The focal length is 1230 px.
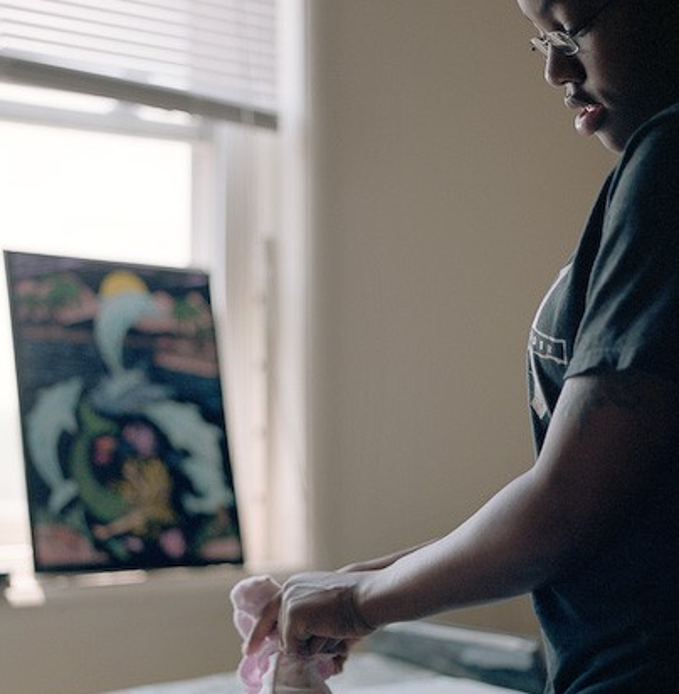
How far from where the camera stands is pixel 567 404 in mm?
841

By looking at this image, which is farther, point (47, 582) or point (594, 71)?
point (47, 582)

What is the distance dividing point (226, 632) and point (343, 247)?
0.94 m

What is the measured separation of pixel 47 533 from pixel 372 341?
3.02ft

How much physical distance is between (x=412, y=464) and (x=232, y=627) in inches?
24.6

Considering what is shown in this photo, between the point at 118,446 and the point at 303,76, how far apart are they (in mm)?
979

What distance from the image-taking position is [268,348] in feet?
9.74

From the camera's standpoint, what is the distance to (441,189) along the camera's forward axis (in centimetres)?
312

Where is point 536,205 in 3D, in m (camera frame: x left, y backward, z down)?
(-0.52, -3.27, -0.37)

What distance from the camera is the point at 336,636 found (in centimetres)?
100

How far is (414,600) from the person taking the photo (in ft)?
3.02

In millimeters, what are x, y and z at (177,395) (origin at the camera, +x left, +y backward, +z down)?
(362, -2745, 109)

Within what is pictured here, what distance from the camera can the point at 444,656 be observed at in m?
2.50

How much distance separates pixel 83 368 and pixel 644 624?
1.95 m

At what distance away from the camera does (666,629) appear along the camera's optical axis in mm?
843

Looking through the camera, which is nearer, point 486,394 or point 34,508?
point 34,508

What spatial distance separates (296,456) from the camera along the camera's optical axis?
2.90 m

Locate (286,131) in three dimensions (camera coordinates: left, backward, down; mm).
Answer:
(126, -2967, -512)

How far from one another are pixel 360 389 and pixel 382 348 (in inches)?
4.6

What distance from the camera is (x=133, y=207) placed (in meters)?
2.95

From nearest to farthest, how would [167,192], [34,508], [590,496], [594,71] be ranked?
[590,496], [594,71], [34,508], [167,192]

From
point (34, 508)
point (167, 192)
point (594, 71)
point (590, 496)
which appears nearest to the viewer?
point (590, 496)

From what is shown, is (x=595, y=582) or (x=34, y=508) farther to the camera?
(x=34, y=508)
